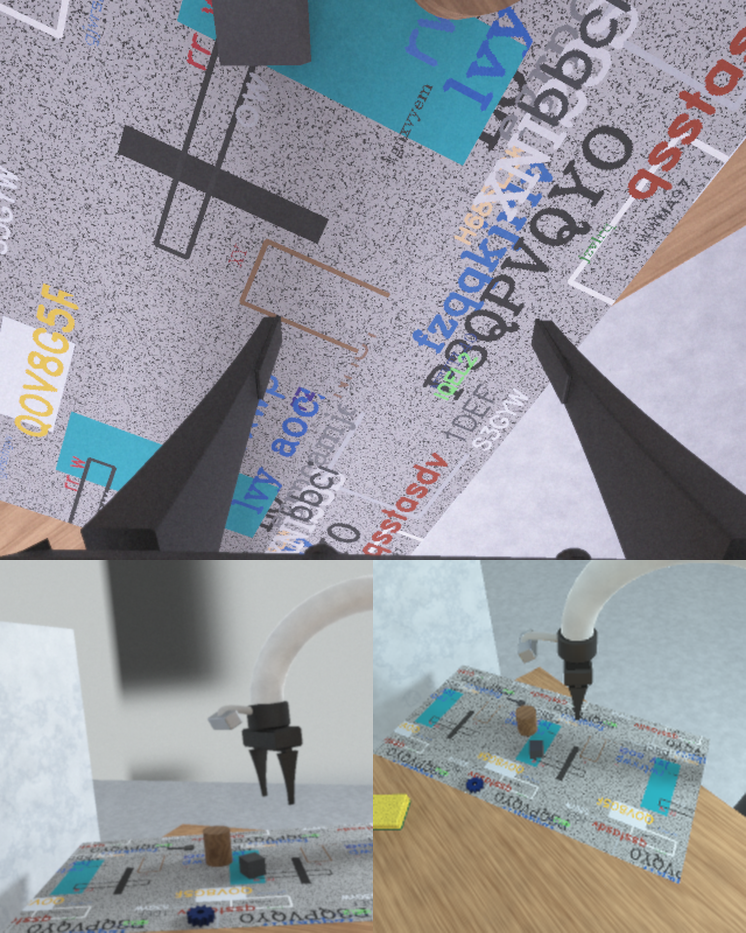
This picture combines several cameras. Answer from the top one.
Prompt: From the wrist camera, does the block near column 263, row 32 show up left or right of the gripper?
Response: left

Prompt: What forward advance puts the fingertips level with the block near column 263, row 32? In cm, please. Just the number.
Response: 6.4

